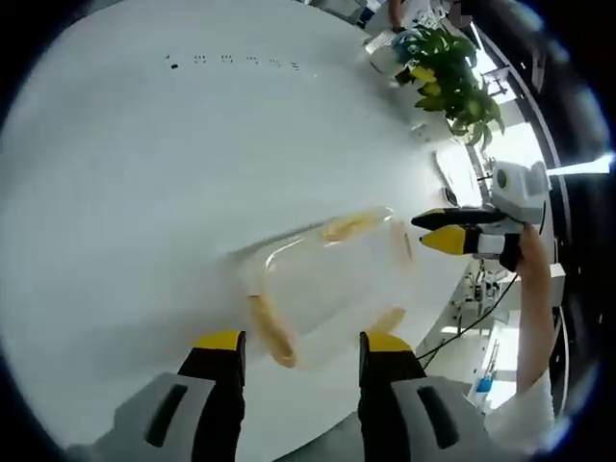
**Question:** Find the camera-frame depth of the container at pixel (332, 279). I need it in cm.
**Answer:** 24.4 cm

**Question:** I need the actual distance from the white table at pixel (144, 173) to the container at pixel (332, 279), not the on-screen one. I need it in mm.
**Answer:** 242 mm

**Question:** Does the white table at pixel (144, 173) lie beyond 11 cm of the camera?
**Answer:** Yep

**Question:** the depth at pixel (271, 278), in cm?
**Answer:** 20.4 cm

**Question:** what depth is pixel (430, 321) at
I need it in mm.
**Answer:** 378 mm

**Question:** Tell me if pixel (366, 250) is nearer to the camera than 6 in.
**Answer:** Nope

